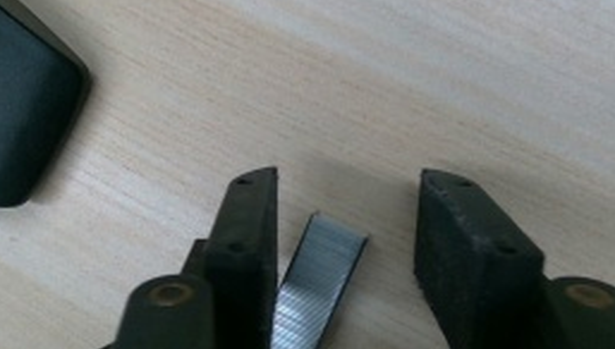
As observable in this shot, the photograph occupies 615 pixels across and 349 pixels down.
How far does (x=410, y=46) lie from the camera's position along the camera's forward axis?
113mm

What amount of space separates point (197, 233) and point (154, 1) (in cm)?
5.6

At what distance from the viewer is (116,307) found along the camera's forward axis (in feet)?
0.412

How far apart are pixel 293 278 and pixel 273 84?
44mm

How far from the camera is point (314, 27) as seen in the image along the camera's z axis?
0.381 ft

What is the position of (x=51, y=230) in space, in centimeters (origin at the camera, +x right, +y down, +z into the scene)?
(-6.4, 1.4, 12.8)

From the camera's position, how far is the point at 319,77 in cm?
11.6

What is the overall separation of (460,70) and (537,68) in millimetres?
15

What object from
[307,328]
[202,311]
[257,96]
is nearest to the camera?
[202,311]

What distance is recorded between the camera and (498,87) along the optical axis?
110 millimetres

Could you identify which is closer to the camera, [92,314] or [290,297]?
[290,297]

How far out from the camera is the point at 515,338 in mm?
71

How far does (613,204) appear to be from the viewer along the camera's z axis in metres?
0.107

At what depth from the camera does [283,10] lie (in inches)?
4.62

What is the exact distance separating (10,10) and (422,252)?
3.98 inches

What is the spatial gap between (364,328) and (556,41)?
0.241 feet

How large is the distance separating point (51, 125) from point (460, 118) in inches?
3.60

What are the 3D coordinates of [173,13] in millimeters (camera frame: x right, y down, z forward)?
(-31, -38, 122)

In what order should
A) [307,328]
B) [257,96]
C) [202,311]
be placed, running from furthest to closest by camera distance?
[257,96]
[307,328]
[202,311]

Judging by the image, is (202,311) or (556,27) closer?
(202,311)

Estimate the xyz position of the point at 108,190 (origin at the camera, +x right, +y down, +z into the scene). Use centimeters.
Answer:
(-4.8, 0.4, 12.5)

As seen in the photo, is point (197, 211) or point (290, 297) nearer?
point (290, 297)

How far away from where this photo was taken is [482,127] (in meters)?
0.111
